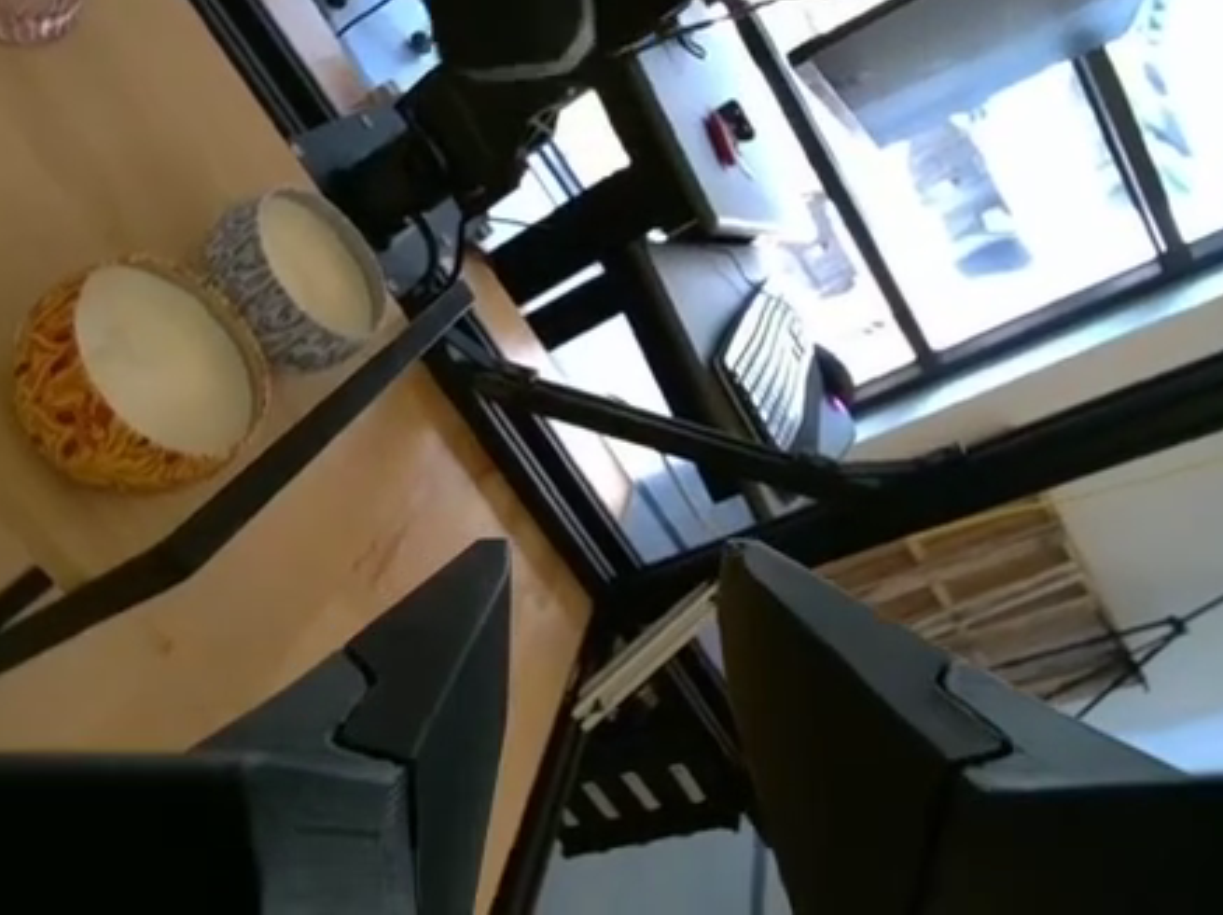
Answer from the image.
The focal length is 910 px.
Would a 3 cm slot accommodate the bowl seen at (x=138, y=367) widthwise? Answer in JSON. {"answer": false}
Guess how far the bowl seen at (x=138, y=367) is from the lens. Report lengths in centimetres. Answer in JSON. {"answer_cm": 22.6}
